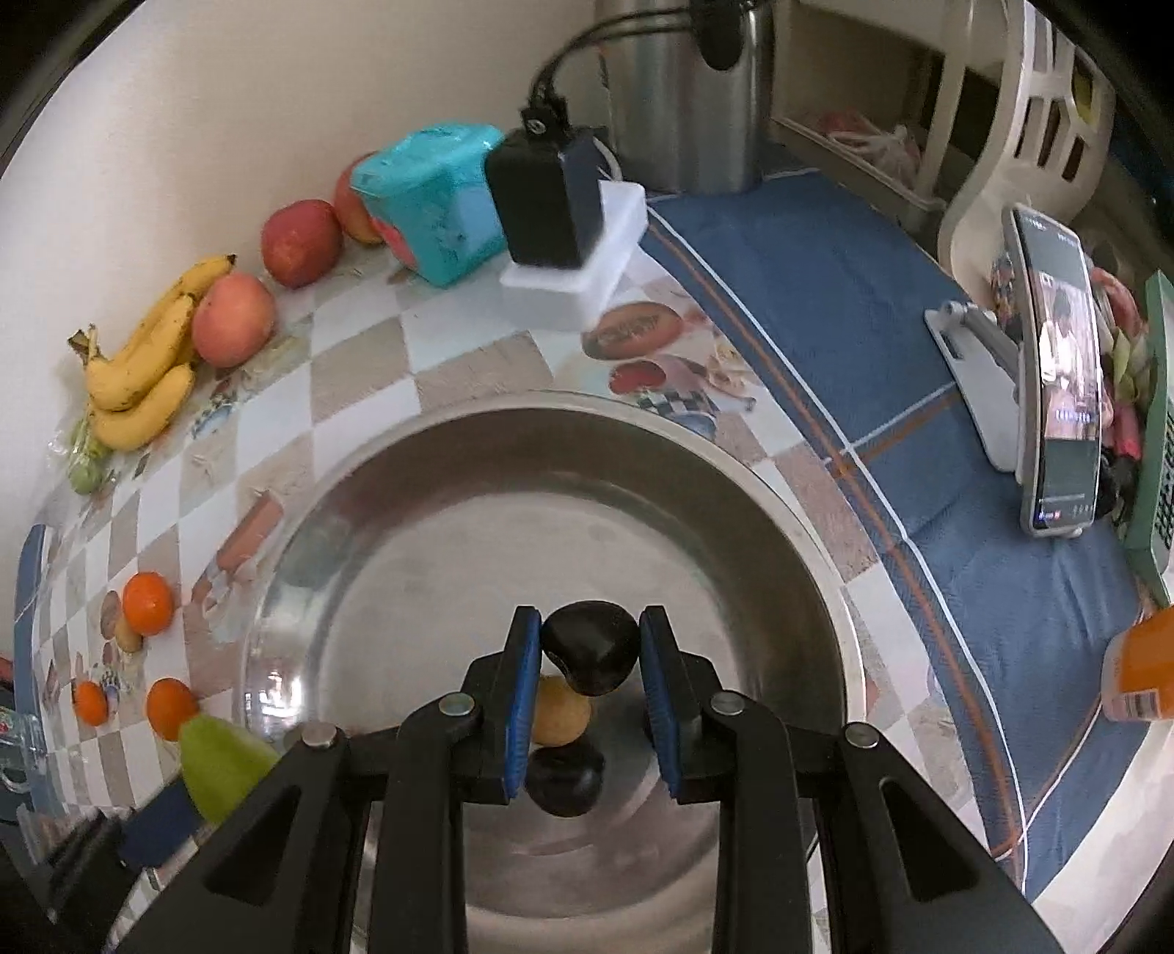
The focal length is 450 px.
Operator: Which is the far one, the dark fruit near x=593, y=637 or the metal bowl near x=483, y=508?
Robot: the metal bowl
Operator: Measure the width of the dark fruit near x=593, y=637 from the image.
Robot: 24 mm
